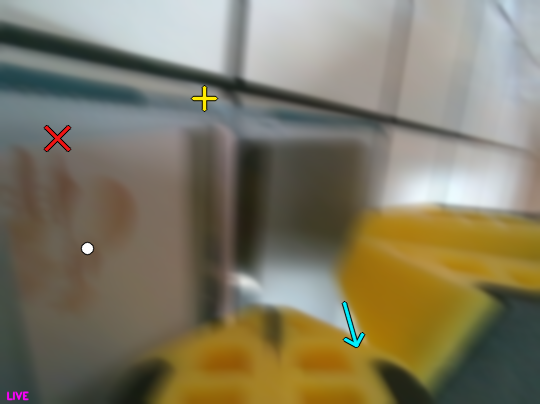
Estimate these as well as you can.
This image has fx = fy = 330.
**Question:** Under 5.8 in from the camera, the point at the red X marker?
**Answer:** Yes

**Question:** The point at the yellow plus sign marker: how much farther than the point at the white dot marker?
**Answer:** About 1 in

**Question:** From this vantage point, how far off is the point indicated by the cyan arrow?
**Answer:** About 3 in

